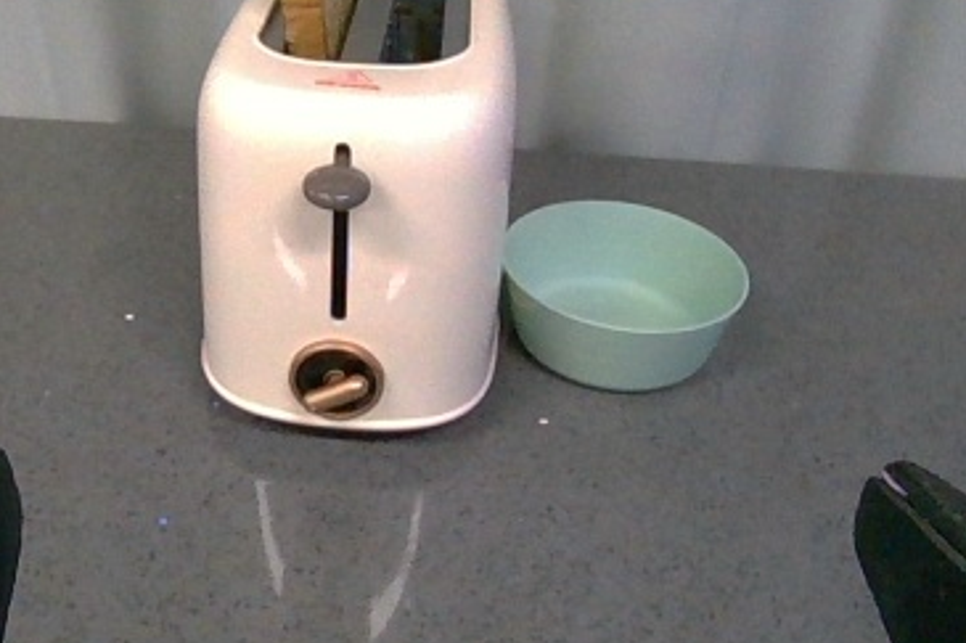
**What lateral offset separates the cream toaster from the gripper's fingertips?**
Left 1 mm

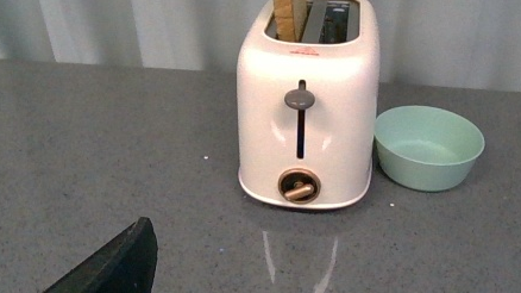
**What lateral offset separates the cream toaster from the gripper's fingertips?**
Left 1 mm

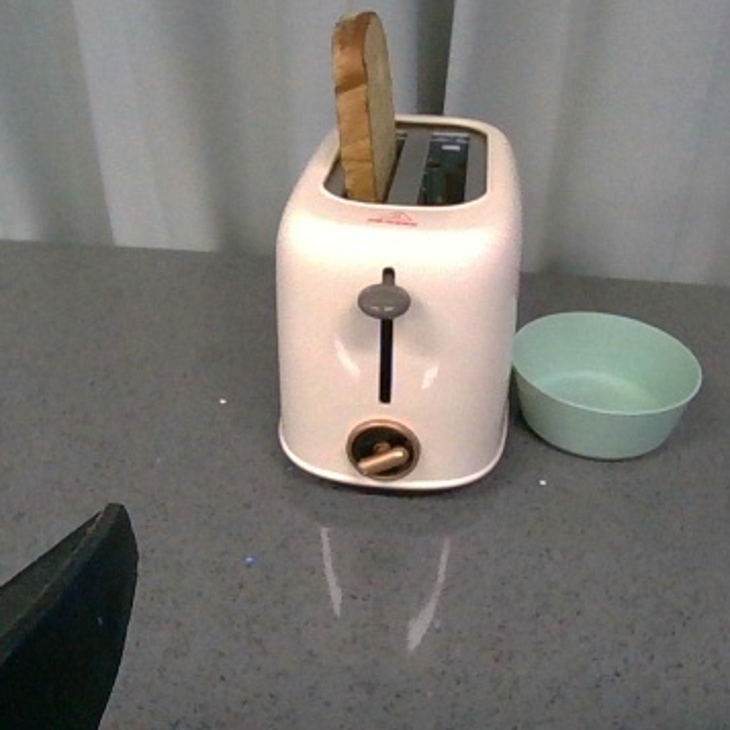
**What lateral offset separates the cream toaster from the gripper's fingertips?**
Left 1 mm

